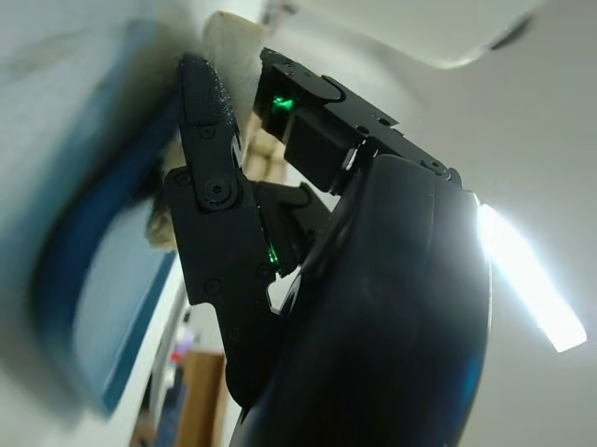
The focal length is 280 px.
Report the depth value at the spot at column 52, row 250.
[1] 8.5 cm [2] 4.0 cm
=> [1]
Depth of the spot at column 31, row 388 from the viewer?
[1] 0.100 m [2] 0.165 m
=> [1]
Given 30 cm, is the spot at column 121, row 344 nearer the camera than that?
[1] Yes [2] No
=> [1]
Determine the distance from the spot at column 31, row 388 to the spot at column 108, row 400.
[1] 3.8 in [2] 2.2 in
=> [1]
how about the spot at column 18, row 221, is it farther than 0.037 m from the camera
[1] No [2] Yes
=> [2]
